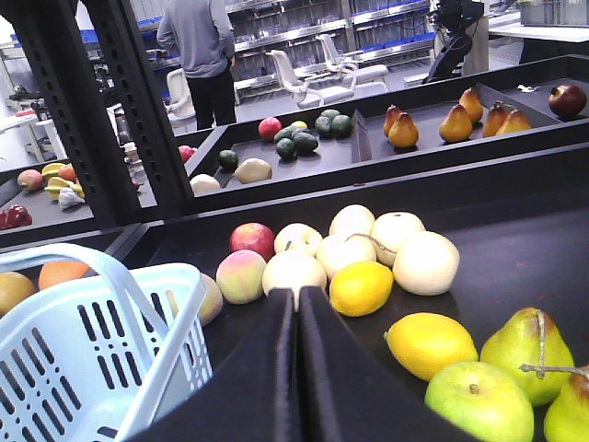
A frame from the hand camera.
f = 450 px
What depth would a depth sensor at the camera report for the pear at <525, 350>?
15.1 inches.
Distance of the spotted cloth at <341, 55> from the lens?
Spotted cloth not visible.
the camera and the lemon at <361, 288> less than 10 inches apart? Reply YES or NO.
NO.
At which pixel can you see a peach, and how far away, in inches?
<241, 277>, 25.2 inches
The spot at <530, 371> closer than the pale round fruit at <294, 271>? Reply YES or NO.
YES.
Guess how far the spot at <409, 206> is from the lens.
31.6 inches.
